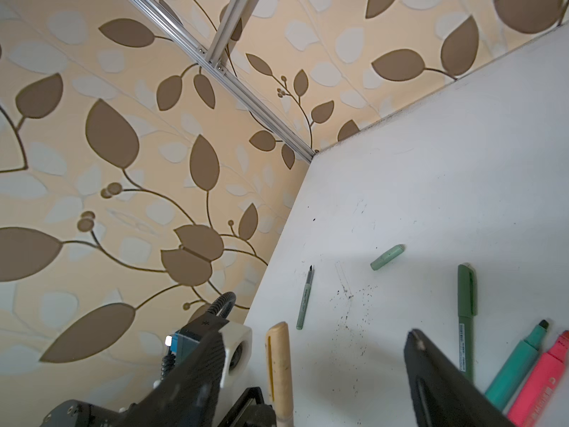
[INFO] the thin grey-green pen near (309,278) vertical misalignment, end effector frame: 10 inches down
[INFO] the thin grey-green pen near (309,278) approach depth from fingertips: 13 inches
